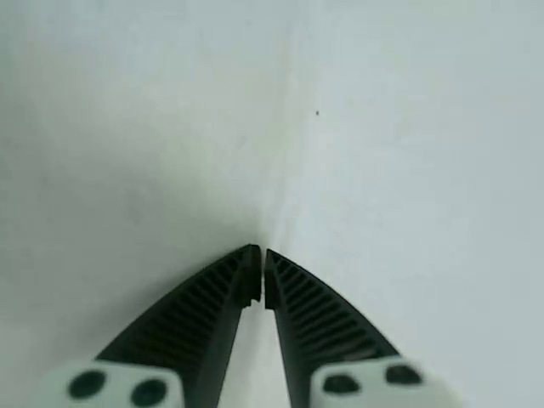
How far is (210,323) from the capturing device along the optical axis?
0.312 ft

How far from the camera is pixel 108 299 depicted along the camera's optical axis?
115 mm

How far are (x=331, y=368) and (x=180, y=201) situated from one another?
6.6cm

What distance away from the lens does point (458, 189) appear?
145 mm

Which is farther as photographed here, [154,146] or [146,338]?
[154,146]

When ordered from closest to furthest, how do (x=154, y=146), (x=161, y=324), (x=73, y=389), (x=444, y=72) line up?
(x=73, y=389), (x=161, y=324), (x=154, y=146), (x=444, y=72)

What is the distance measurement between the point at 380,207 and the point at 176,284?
74 mm

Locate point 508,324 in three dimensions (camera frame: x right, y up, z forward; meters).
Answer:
(0.096, -0.050, 0.161)

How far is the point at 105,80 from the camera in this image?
10.7cm

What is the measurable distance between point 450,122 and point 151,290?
0.12m

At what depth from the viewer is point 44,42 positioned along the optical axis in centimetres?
10.2

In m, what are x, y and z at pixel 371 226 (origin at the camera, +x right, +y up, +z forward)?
(0.033, -0.008, 0.137)

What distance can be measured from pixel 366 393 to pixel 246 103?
0.281ft

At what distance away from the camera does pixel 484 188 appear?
148mm

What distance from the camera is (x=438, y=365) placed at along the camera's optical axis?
0.15 m

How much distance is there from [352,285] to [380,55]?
0.08 metres

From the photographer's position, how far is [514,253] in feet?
0.51

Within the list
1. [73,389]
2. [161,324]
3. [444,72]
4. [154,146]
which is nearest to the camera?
[73,389]

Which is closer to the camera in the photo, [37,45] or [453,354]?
[37,45]

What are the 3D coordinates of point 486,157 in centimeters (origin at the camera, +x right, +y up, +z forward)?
(7.8, 1.8, 14.6)

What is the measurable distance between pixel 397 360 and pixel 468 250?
8.7 cm

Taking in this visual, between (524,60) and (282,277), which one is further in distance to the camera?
(524,60)

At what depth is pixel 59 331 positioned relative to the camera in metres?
0.11
